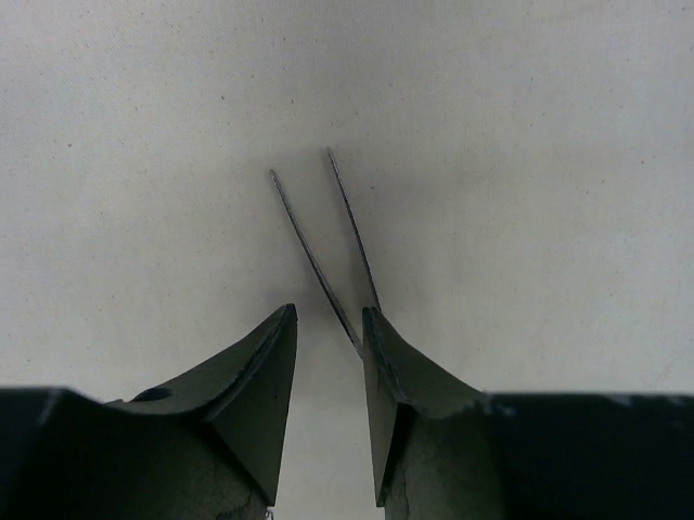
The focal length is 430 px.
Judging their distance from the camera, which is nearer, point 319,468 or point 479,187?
point 479,187

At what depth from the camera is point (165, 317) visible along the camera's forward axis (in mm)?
159

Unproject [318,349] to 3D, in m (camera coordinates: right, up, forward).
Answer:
(-0.010, -0.033, 0.167)

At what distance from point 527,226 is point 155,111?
130 mm

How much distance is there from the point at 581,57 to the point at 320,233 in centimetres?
10.0

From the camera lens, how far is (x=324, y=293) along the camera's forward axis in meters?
0.158

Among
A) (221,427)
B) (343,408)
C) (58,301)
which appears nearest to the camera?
(221,427)

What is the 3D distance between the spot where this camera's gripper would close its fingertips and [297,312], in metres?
0.017

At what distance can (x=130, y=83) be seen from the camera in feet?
0.421

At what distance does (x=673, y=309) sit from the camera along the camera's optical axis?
6.59 inches

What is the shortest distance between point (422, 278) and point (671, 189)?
3.66 inches

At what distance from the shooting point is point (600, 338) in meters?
0.171

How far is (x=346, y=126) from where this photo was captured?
13.6 cm

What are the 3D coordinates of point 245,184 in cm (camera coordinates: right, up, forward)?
(-3.3, 2.7, 14.2)

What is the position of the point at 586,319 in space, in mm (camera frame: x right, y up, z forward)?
(95, -21, 167)

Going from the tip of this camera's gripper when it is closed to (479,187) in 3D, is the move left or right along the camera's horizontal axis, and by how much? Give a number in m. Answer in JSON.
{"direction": "right", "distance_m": 0.051}

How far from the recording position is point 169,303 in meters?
0.157

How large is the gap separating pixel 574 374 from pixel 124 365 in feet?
0.601

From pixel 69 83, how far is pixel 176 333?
9.0 cm

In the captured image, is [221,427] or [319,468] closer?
[221,427]

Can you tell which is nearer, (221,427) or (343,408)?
(221,427)

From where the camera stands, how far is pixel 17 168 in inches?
5.36

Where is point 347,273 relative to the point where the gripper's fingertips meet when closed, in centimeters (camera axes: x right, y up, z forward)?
(0.6, 1.4, 0.6)

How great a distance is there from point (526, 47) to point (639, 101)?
0.141 feet

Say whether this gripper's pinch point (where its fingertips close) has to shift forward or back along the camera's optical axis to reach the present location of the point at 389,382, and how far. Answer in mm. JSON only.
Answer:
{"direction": "back", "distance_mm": 68}

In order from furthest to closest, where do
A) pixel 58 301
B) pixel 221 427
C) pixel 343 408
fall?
pixel 343 408 > pixel 58 301 > pixel 221 427

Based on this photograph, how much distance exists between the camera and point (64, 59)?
0.125 m
